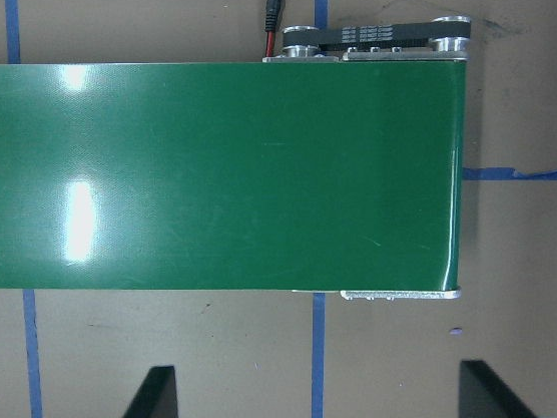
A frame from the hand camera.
Q1. Depth-wise, the point at <403, 377> or the point at <33, 220>: which comes first?
A1. It looks like the point at <33, 220> is nearer.

Q2. Depth-wise, the point at <56, 203> or the point at <308, 366>: which comes first?
A2. It looks like the point at <56, 203> is nearer.

Q3. Depth-wise, the point at <332, 252> or the point at <28, 411>: which comes first?
A3. It looks like the point at <332, 252> is nearer.

